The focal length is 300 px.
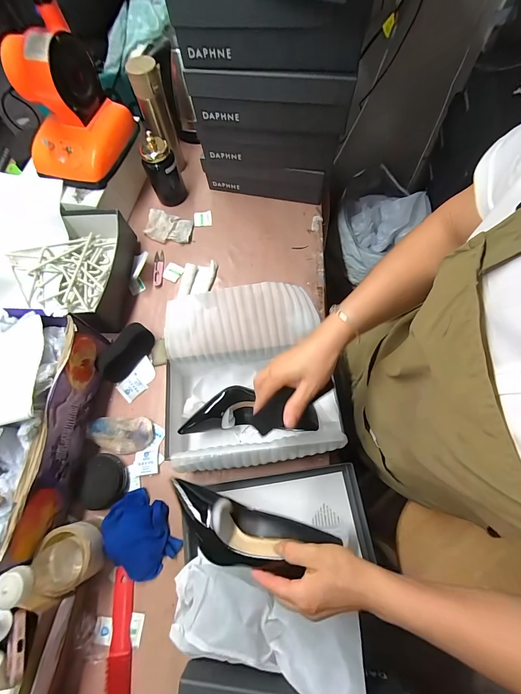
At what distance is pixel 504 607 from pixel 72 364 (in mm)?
648

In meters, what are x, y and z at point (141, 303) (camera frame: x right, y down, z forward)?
(-0.278, -0.101, 0.701)

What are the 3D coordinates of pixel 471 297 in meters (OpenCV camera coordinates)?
(0.162, -0.038, 0.232)

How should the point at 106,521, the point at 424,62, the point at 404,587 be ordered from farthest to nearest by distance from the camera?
the point at 424,62 → the point at 106,521 → the point at 404,587

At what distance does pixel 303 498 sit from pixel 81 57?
0.93 metres

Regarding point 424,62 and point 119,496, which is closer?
point 119,496

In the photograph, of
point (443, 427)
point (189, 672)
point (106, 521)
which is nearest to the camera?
point (443, 427)

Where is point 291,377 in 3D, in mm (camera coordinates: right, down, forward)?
(38, 38, 370)

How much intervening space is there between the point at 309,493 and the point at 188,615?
24.9 cm

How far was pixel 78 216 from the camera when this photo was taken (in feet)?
2.21

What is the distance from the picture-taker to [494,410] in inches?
8.61

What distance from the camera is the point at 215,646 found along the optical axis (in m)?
0.40

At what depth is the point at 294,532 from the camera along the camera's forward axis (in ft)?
1.37

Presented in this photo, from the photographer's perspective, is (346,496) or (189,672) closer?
(189,672)

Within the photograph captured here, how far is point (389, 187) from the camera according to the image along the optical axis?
90.5cm

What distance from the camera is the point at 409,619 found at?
0.31 metres

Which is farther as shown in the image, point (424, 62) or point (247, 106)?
point (424, 62)

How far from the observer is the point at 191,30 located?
460 millimetres

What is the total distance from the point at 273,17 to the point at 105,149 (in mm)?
438

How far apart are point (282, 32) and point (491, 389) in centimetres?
56.5

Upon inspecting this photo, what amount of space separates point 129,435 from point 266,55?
27.59 inches

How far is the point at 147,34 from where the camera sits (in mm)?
714

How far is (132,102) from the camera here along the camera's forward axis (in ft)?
2.65
